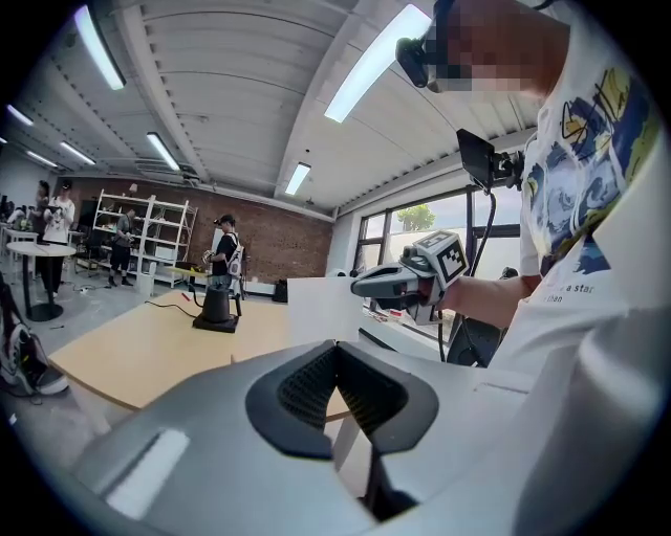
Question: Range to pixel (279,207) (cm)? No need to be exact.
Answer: 408 cm from the camera.

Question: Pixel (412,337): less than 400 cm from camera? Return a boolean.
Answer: true

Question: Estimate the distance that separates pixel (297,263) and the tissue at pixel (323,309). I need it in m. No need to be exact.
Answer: ~4.32 m

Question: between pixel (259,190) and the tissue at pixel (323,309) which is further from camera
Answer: Pixel (259,190), it's more distant.

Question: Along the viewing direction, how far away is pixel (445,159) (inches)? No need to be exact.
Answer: That's 65 in.

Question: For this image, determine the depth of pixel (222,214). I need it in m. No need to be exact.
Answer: It's roughly 3.45 m from the lens.

